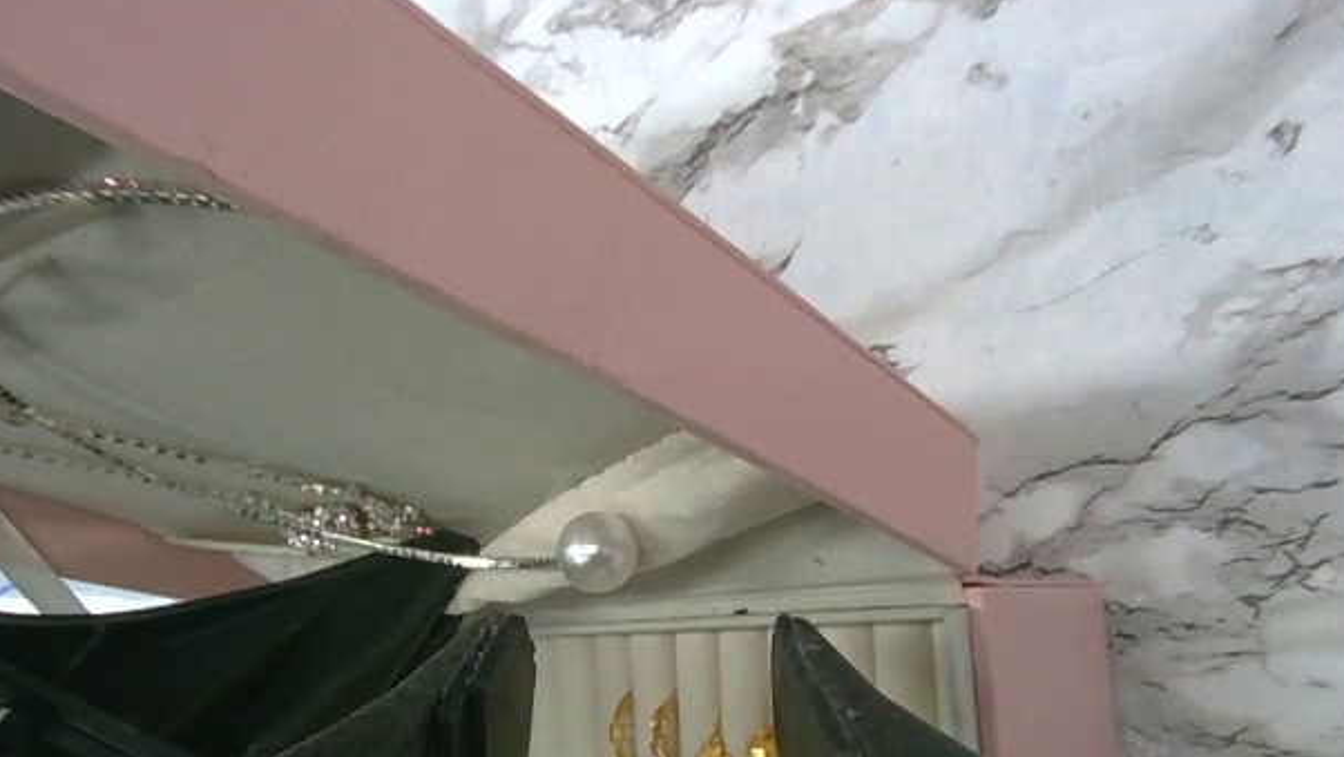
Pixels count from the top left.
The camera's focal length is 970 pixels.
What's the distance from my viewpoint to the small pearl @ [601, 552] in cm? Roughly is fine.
~18 cm
